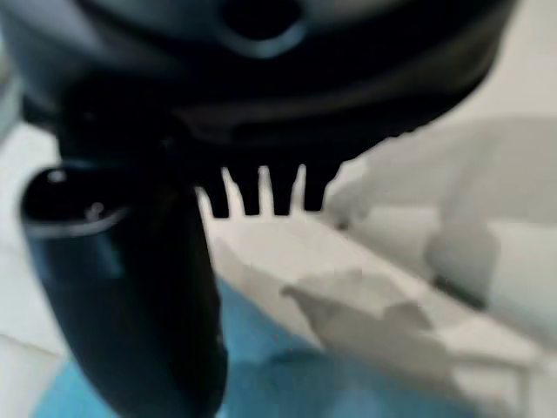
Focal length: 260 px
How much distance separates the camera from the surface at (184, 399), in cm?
8cm

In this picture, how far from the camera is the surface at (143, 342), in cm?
7cm

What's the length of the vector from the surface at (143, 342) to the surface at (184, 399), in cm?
3cm

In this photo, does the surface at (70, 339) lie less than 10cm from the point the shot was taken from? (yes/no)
yes

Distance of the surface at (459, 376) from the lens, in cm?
19cm

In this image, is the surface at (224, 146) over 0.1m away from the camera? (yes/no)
no

